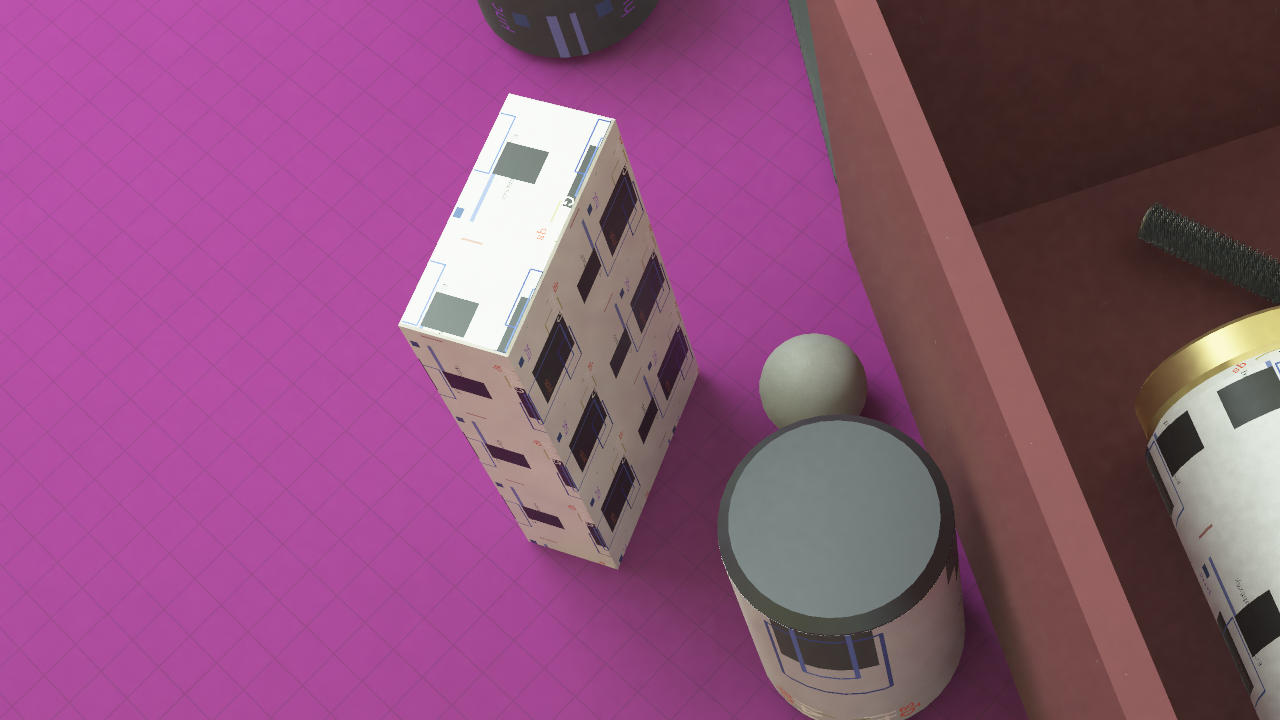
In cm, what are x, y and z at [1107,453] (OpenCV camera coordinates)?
(17.0, 3.4, 74.2)

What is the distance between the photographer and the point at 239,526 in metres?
0.794

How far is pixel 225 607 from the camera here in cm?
77.9

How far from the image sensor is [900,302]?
0.677 m

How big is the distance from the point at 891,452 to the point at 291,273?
307mm

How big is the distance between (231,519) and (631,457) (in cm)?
16.9

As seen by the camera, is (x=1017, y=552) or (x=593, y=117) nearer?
(x=1017, y=552)

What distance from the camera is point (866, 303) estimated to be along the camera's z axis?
789 millimetres

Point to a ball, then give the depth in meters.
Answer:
[812,380], 0.736 meters

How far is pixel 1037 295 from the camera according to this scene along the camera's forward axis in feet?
2.542

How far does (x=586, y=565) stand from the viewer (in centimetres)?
76.1

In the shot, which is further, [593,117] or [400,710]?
[400,710]

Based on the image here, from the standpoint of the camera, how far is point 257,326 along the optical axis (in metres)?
0.833

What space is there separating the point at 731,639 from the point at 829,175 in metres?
0.197

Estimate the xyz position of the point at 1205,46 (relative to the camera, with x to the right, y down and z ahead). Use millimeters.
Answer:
(201, -112, 727)

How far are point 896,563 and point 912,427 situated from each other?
146mm

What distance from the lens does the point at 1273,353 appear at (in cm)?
65.8

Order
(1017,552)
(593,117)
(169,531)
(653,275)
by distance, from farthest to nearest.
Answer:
(169,531), (653,275), (593,117), (1017,552)

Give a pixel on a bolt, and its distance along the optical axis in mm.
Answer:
(1211, 251), 744 mm
